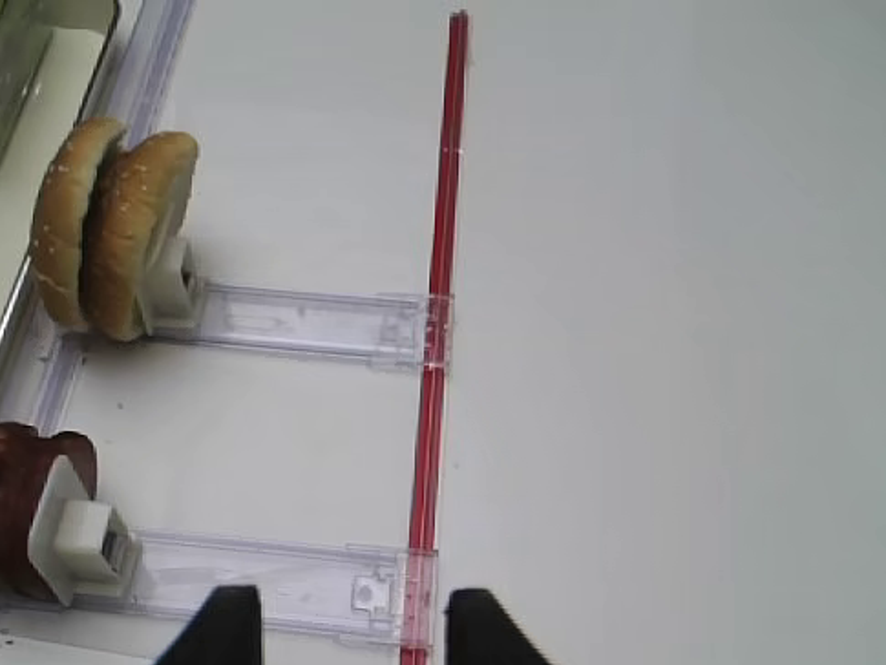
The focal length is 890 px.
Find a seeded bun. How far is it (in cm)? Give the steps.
Pixel: (88, 150)
Edges: (52, 316), (88, 122)
Apparent span = sqrt((88 - 52)^2 + (316 - 122)^2) = 197 px
Real span: about 7.6 cm
Depth = focal length * real span / apparent span = 890 * 7.6 / 197 = 34.3 cm
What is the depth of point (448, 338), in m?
0.41
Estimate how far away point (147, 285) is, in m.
0.37
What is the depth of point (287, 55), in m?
0.51
